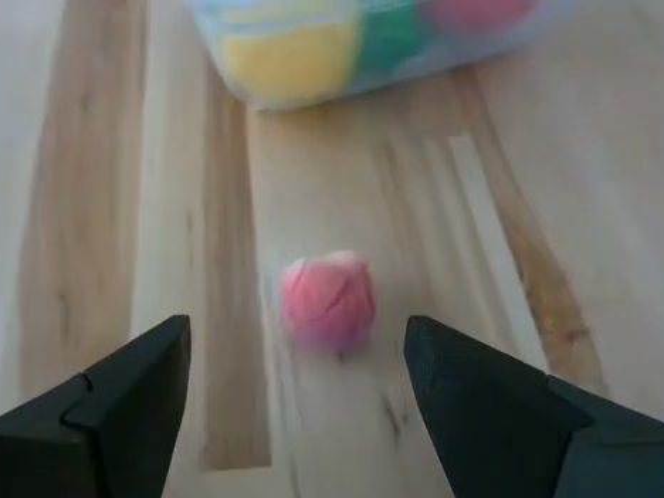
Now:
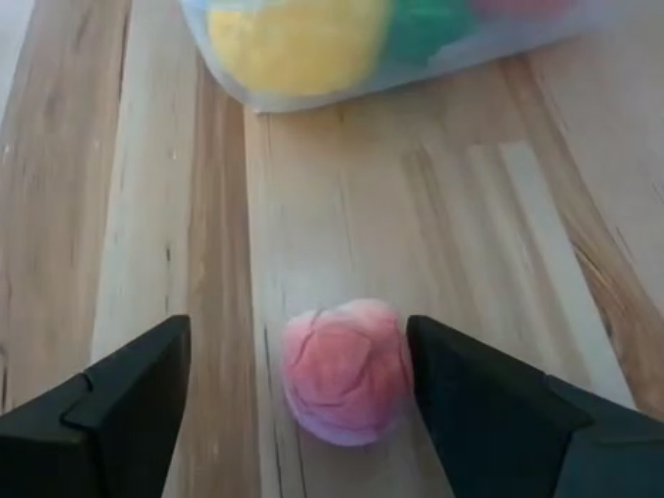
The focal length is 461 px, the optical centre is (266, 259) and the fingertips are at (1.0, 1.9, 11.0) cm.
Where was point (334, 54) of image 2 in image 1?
[319, 66]
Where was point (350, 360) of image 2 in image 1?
[331, 289]
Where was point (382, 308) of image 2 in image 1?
[354, 256]
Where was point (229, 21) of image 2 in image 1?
[239, 43]
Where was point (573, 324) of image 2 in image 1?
[496, 272]
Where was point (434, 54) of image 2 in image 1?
[398, 65]
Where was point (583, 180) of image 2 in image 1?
[510, 165]
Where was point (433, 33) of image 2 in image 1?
[397, 49]
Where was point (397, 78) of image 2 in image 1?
[369, 84]
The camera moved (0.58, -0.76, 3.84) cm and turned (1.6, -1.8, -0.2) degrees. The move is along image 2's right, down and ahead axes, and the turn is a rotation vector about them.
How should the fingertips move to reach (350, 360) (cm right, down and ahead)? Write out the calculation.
Match in image 1: (331, 289)
Lens distortion: small
Without the rotation = (331, 289) rotated by (-1.6, 1.8, 0.2) degrees = (346, 302)
Shift in y = 302 - 360 = -58 px
Pixels from centre = 302 - 259 = 43 px
Depth = (focal length * move down - pixels from centre * move ahead) / shift = (461 * (-0.76) - 43 * 3.84) / (-58) = (-350.36 - 165.12) / (-58) = -515.48 / (-58) = 8.9 cm
Right of the camera = (x - centre x) * depth / focal length = (350 - 266) * 8.9 / 461 = 1.6 cm
Down from the camera = (y - centre y) * depth / focal length = (360 - 259) * 8.9 / 461 = 1.9 cm
Offset = (right, down, depth) - fingertips = (1.6, 1.9, 8.9) - (1.0, 1.9, 11.0) = (0.6, 0.0, -2.1) cm
Between the fingers? yes
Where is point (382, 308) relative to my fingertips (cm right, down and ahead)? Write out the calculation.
Match in image 1: (354, 256)
Lens distortion: small
Without the rotation = (354, 256) rotated by (-1.6, 1.8, 0.2) degrees = (369, 269)
Shift in y = 269 - 308 = -39 px
Pixels from centre = 269 - 259 = 10 px
Depth = (focal length * move down - pixels from centre * move ahead) / shift = (461 * (-0.76) - 10 * 3.84) / (-39) = (-350.36 - 38.4) / (-39) = -388.76 / (-39) = 10.0 cm
Right of the camera = (x - centre x) * depth / focal length = (382 - 266) * 10.0 / 461 = 2.5 cm
Down from the camera = (y - centre y) * depth / focal length = (308 - 259) * 10.0 / 461 = 1.1 cm
Offset = (right, down, depth) - fingertips = (2.5, 1.1, 10.0) - (1.0, 1.9, 11.0) = (1.5, -0.8, -1.0) cm
Between the fingers? maybe
